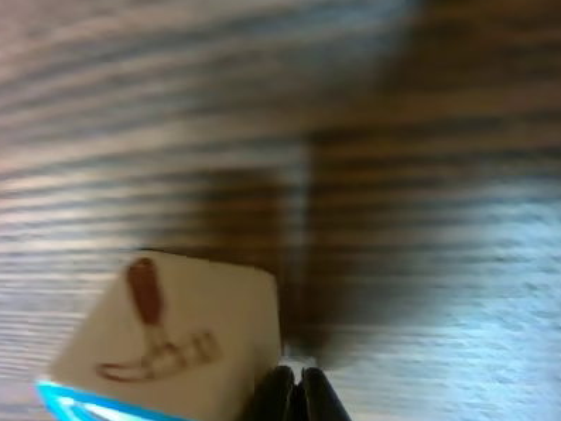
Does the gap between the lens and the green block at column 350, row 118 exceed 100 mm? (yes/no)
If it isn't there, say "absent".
absent

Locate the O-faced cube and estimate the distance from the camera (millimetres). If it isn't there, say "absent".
absent

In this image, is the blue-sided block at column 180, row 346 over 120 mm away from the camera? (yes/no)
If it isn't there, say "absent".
No.

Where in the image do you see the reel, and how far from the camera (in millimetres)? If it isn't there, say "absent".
absent

